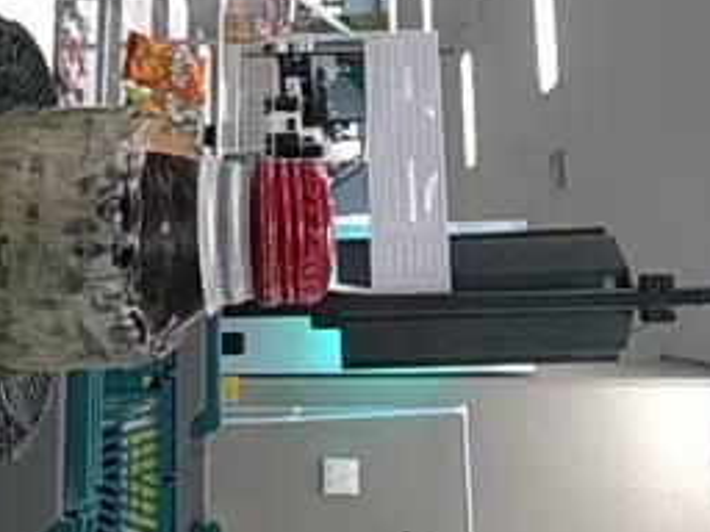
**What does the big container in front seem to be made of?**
It seems to be made of clear plastic.

**If I'm looking through this camera, how far away is the crate @ [156, 464]?**
~0.53 m

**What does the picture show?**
A sideways view of an indoor room with a clear, red-capped container held close to the camera, and shelving and teal plastic behind it.

**Next, the distance between the crate @ [156, 464] and the point at [364, 439].**
~1.77 m

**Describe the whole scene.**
The image is turned on its side and shows an indoor room with pale walls and bright strip lights on the ceiling. A clear container with a ridged red cap fills the left and middle, with dark textured gripper fingers at the left edge. Behind it are an orange packet, a white perforated panel, a tall dark structure and some teal plastic bins or crates.

**Depth reading at the point at [644, 151]?**
~3.27 m

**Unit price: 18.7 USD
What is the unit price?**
18.7 USD

